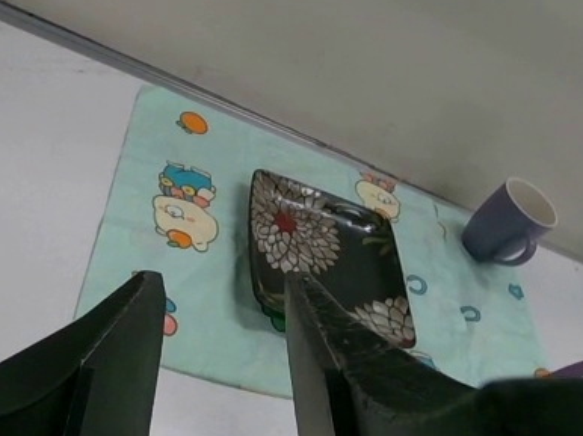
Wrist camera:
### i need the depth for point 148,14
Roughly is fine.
Roughly 69 centimeters.

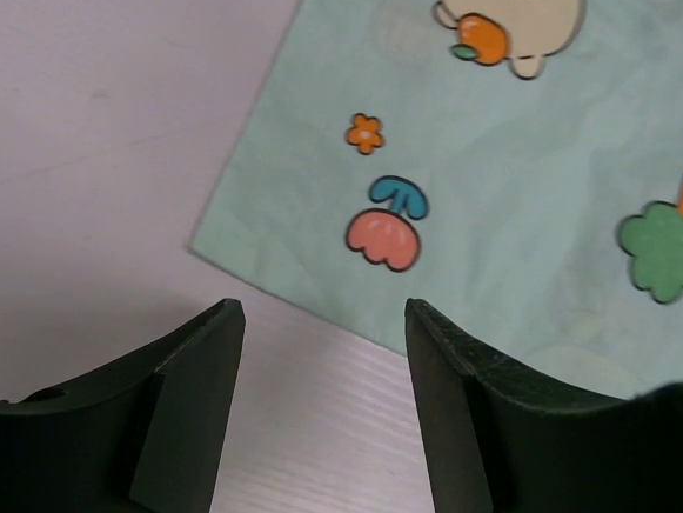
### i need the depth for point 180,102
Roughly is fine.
Roughly 18 centimeters.

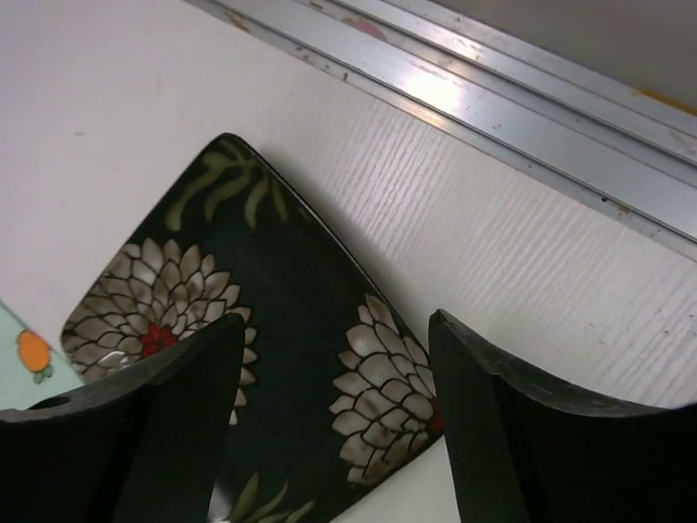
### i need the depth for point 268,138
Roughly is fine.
Roughly 25 centimeters.

